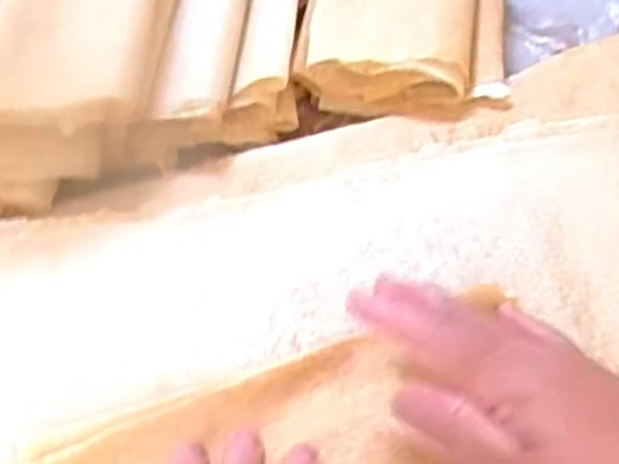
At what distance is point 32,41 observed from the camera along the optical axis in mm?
510

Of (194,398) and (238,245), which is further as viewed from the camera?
(238,245)

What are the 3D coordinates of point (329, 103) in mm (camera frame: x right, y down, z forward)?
(14, -89, 553)

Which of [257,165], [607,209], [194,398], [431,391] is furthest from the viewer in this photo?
[257,165]

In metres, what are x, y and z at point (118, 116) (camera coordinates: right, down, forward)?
(-0.118, -0.072, 0.497)

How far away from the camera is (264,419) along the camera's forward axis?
402 mm

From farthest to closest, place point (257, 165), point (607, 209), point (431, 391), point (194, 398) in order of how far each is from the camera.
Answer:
point (257, 165)
point (607, 209)
point (194, 398)
point (431, 391)

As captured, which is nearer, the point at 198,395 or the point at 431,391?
the point at 431,391

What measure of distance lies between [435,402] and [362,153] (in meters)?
0.215

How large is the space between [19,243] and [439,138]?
260mm

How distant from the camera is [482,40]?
0.555 metres

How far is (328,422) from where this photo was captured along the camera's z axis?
395 millimetres

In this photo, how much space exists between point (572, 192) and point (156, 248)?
9.76 inches

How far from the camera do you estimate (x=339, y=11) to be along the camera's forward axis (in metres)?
0.576

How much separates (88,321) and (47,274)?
0.042 m

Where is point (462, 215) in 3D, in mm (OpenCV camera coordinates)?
(90, -10, 464)

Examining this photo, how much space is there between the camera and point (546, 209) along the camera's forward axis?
0.461 m

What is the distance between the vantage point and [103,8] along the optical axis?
524 millimetres

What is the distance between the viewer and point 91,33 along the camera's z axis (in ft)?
1.696

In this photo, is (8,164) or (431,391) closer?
(431,391)

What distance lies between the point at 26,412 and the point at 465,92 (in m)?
0.325

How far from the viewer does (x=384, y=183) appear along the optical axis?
48.9cm

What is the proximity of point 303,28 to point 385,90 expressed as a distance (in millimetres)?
82
